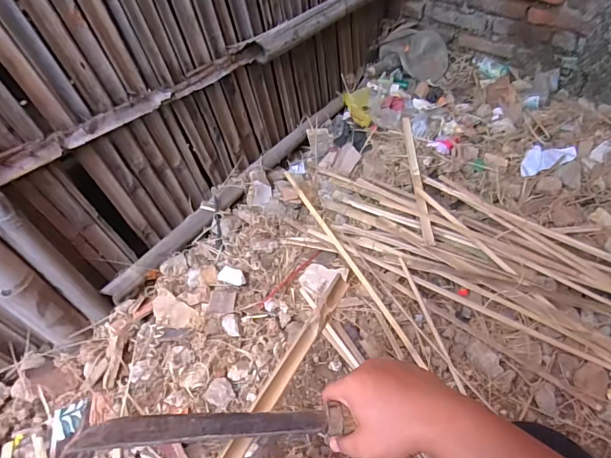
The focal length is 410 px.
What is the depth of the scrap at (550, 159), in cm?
122.9
